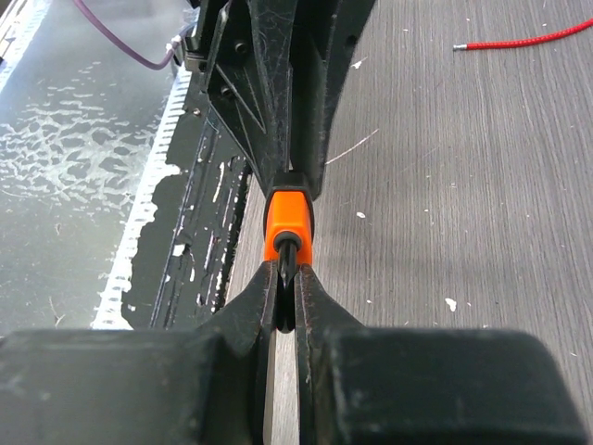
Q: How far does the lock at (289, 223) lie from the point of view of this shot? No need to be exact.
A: The depth is 14 cm.
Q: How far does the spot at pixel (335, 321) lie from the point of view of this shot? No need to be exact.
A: The depth is 9 cm.
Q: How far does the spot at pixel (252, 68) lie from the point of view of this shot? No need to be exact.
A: The depth is 19 cm.
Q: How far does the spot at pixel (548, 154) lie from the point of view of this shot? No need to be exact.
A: The depth is 31 cm.
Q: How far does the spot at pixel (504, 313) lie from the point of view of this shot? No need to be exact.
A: The depth is 27 cm.
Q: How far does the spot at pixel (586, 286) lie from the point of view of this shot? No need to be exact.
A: The depth is 26 cm.
